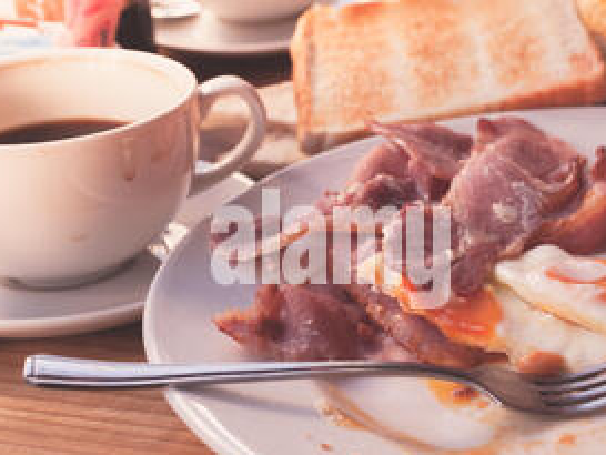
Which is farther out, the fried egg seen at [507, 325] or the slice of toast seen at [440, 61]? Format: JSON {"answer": "slice of toast"}
